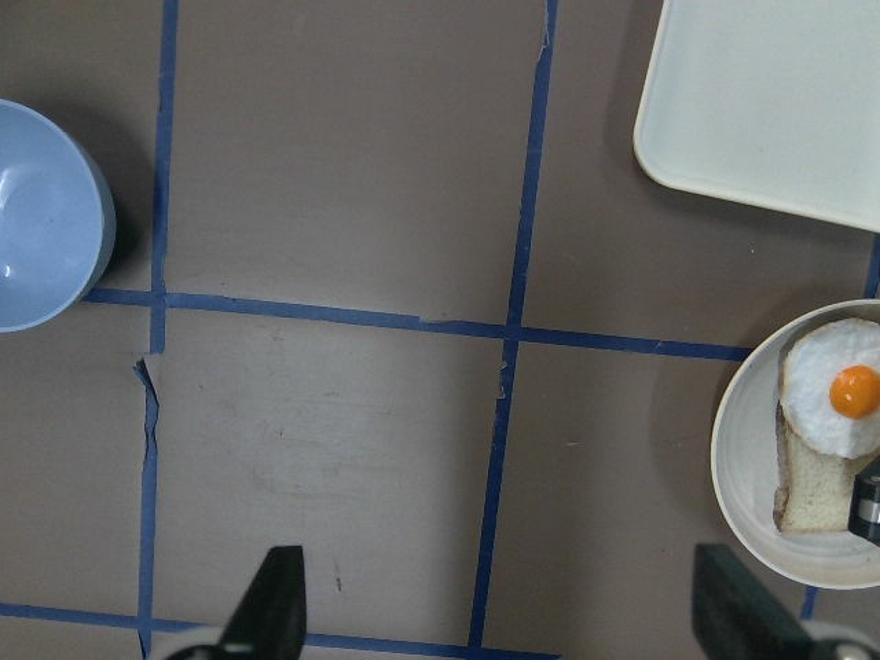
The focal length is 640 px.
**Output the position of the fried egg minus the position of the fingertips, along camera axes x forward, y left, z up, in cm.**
(25.2, -23.7, 1.8)

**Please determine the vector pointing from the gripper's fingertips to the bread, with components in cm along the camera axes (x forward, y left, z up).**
(27.3, -24.0, -5.5)

